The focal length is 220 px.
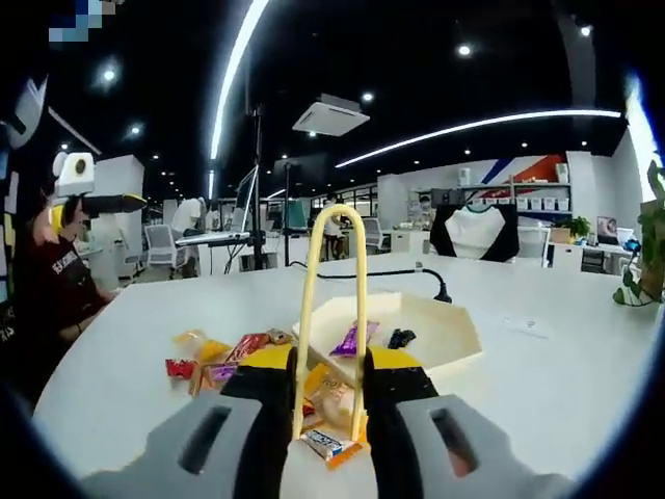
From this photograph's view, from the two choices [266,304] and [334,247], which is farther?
[334,247]

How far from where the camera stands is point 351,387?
0.135m

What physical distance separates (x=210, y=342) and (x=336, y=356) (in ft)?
0.448

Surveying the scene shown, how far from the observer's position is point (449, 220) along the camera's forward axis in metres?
0.974

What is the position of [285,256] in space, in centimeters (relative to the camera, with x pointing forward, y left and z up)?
(195.7, 40.5, -7.3)

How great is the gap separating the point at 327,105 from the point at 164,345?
3.104m

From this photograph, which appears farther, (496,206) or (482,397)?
(496,206)

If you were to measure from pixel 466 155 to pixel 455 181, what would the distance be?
72.1 cm

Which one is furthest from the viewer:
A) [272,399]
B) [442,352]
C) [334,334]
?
[334,334]

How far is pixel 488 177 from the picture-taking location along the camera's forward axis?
385.0cm

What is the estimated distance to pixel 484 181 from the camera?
394.8cm

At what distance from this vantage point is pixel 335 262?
0.823 metres

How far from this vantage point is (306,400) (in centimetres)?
12.6

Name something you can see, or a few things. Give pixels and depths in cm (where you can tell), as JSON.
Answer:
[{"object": "container", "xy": [441, 333], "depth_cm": 22.7}, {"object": "pale wrapped candy", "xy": [334, 401], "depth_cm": 12.4}, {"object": "person", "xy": [56, 287]}]

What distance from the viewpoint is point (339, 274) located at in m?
0.621

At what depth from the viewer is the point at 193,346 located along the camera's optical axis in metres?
0.185

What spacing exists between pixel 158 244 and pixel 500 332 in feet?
9.763

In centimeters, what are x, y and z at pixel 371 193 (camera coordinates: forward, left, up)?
(597.4, -117.4, 153.3)
